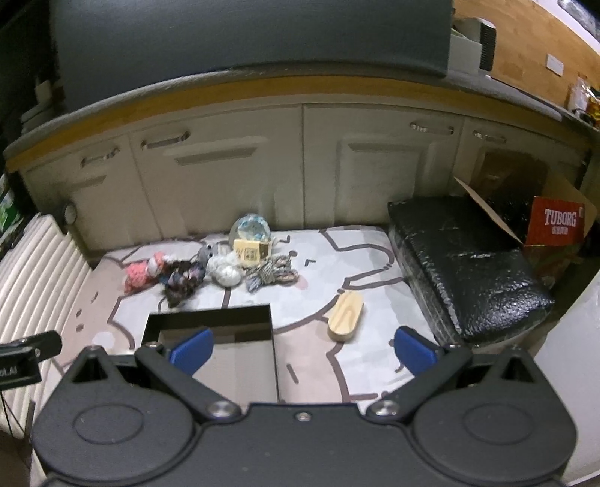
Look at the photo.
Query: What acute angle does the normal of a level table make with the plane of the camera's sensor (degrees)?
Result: Roughly 39°
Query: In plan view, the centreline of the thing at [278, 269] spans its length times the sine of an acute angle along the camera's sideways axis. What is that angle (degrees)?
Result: Roughly 74°
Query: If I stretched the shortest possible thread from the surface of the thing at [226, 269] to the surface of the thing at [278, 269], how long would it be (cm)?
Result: Roughly 1.5 centimeters
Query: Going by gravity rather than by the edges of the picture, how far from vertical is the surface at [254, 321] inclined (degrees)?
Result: Roughly 4°
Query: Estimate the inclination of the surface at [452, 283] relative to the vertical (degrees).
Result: Roughly 82°
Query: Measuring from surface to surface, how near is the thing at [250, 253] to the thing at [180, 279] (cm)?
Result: Roughly 4.8 centimeters
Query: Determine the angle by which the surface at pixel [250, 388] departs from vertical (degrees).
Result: Roughly 89°
